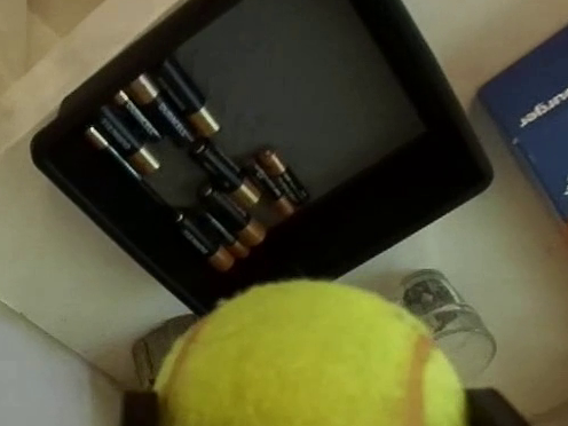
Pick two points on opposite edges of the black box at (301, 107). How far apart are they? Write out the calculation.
Actual span ≈ 16.8 cm
Opposite edges: (102, 229), (420, 36)
Apparent span = √((420 - 102)² + (229 - 36)²) = 372 px
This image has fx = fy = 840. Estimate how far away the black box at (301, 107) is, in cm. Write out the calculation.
Distance = focal length × actual span / apparent span = 840 × 16.8 / 372 = 37.9 cm
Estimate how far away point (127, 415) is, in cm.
15.0
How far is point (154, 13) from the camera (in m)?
0.393
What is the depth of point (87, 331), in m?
0.537
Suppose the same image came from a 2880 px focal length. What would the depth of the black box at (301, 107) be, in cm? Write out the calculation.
Distance = focal length × actual span / apparent span = 2880 × 16.8 / 372 = 130.1 cm
